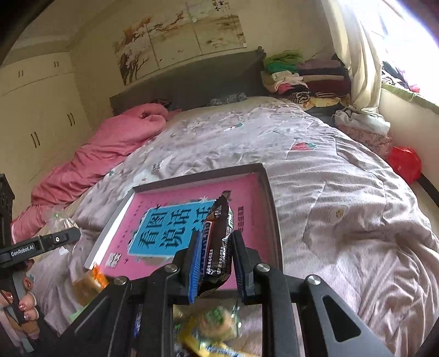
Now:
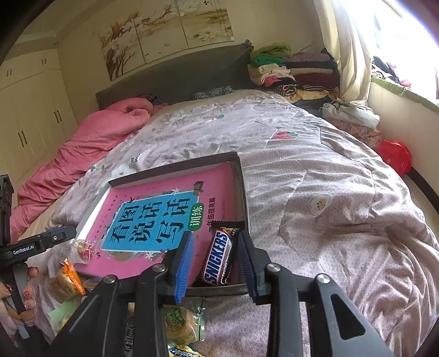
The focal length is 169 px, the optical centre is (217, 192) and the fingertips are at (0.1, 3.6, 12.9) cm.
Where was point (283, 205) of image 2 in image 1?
[306, 214]
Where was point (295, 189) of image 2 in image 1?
[317, 200]
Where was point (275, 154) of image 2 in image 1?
[296, 165]
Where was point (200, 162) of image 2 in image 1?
[227, 172]
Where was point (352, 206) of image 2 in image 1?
[366, 214]
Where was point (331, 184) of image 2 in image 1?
[348, 195]
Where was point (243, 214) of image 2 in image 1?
[271, 222]
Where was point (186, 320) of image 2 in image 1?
[224, 319]
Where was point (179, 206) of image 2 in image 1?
[208, 213]
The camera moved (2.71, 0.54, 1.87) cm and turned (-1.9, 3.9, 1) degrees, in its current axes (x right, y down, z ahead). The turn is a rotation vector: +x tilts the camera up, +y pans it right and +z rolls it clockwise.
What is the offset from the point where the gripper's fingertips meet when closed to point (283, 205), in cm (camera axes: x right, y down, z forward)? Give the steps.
Match in image 1: (306, 214)
Lens distortion: too large to triangulate
Estimated depth ≈ 19.7 cm
Right of the camera ≈ 8.1 cm
Down from the camera ≈ 1.6 cm
From the fingertips = (right, down, depth) − fingertips = (8.1, 1.6, 19.7) − (0.1, 3.6, 12.9) = (8.0, -2.0, 6.8) cm
Is that point where the fingertips would close? no
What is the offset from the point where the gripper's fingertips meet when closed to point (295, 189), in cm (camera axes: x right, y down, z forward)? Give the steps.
Match in image 1: (317, 200)
Lens distortion: too large to triangulate
Estimated depth ≈ 21.0 cm
Right of the camera ≈ 10.6 cm
Down from the camera ≈ -0.3 cm
From the fingertips = (right, down, depth) − fingertips = (10.6, -0.3, 21.0) − (0.1, 3.6, 12.9) = (10.5, -3.9, 8.1) cm
Is that point where the fingertips would close? no
